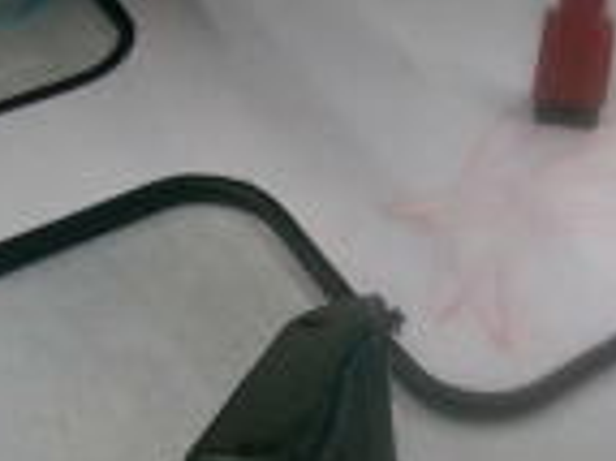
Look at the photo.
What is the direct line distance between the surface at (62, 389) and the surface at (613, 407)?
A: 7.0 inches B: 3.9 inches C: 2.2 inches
B
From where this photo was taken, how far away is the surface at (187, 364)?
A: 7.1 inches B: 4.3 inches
A
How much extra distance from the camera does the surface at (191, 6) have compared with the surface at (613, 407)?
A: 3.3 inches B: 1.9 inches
A
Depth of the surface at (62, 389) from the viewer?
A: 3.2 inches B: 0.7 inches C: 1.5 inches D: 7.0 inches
D
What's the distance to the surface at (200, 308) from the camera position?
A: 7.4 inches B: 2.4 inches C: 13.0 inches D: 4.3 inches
A
